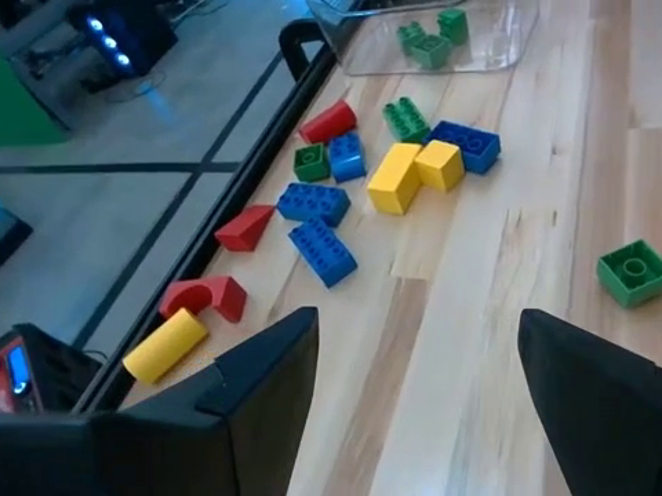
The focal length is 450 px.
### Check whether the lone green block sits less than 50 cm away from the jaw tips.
yes

